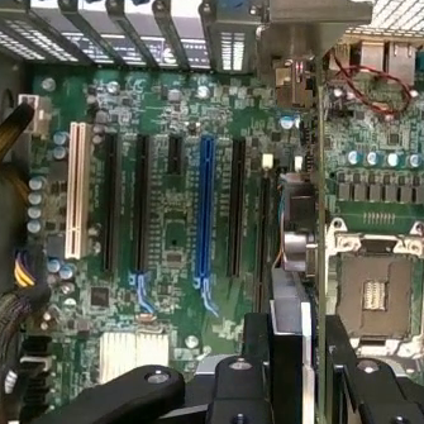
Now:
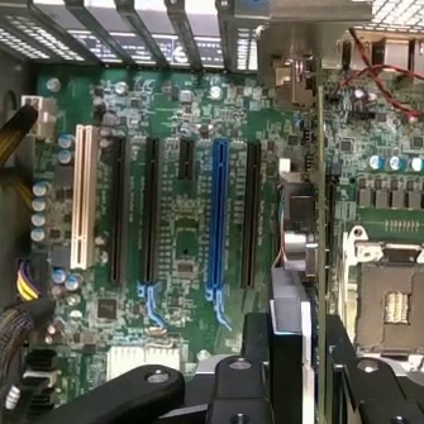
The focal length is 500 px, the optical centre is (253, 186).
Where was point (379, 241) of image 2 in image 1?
[357, 232]
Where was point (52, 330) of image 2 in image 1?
[47, 317]
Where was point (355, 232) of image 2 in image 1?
[334, 223]
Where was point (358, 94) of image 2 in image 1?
[337, 93]
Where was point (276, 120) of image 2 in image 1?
[260, 118]
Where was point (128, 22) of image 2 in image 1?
[118, 25]
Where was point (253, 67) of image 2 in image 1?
[237, 68]
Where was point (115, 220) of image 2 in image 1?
[108, 213]
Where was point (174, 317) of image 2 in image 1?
[163, 304]
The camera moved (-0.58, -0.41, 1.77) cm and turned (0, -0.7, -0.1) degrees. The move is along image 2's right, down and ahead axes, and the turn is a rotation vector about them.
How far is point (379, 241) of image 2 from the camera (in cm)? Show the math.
Same point in image 1: (357, 232)
Lens distortion: small
Corrected for the turn = (357, 232) rotated by (0, 0.7, 0.1) degrees = (363, 232)
Shift in x = 363 − 379 = -16 px
Pixels from centre = 363 − 253 = 110 px
Depth = (focal length × move right − pixels from centre × move ahead) / shift = (500 × (-0.58) − 110 × 1.77) / (-16) = (-290 − 194.7) / (-16) = -484.7 / (-16) = 30.3 cm
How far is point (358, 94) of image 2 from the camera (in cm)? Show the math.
Same point in image 1: (337, 93)
Lens distortion: small
Corrected for the turn = (337, 93) rotated by (0, 0.7, 0.1) degrees = (343, 93)
Shift in x = 343 − 358 = -15 px
Pixels from centre = 343 − 253 = 90 px
Depth = (focal length × move right − pixels from centre × move ahead) / shift = (500 × (-0.58) − 90 × 1.77) / (-15) = (-290 − 159.3) / (-15) = -449.3 / (-15) = 30.0 cm
